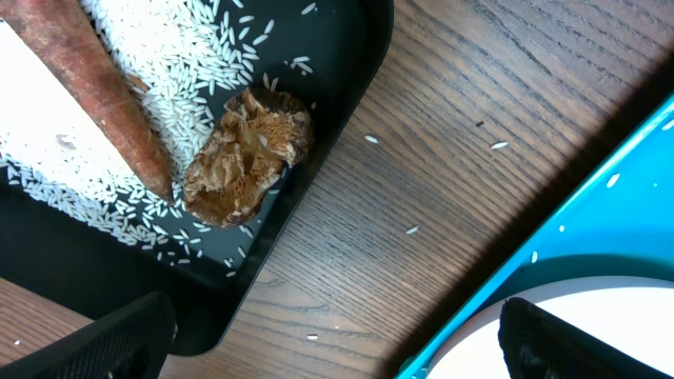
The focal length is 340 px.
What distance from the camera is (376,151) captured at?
0.157m

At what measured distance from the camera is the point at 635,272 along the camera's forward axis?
0.532ft

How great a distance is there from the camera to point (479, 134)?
0.489 feet

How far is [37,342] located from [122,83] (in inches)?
8.54

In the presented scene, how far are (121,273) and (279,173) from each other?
108 mm

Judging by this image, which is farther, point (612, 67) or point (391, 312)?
point (391, 312)

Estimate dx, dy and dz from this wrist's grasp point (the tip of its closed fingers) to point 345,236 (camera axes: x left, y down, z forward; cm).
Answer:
(-0.5, -1.0, 8.1)

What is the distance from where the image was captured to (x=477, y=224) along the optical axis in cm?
16.6

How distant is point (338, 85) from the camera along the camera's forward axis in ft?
0.477

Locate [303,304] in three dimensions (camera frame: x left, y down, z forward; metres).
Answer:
(0.020, 0.066, 0.197)

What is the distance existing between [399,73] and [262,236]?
10.3 cm

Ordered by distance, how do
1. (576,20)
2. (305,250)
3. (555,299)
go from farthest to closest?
(305,250) → (555,299) → (576,20)

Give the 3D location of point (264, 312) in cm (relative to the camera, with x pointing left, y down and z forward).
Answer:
(4.3, 7.2, 20.3)

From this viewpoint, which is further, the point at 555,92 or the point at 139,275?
the point at 139,275

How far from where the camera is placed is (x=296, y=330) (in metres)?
0.206

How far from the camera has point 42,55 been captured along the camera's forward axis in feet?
0.427

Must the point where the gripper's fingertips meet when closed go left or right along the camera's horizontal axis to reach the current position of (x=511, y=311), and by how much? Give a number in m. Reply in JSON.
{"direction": "right", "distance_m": 0.047}

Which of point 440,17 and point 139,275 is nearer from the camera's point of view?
point 440,17

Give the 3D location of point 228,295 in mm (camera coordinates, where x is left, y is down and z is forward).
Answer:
(62, 59, 192)

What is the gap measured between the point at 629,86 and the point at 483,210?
74mm

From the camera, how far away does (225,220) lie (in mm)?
146

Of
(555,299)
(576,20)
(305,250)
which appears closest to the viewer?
(576,20)

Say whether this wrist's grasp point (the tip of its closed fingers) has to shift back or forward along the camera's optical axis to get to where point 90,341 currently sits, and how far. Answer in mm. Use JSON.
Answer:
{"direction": "back", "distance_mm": 31}

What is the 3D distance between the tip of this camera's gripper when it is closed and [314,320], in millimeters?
115

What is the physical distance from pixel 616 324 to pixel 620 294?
1.9cm

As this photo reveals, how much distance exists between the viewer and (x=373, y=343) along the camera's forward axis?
20.3cm

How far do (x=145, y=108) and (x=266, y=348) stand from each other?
0.156m
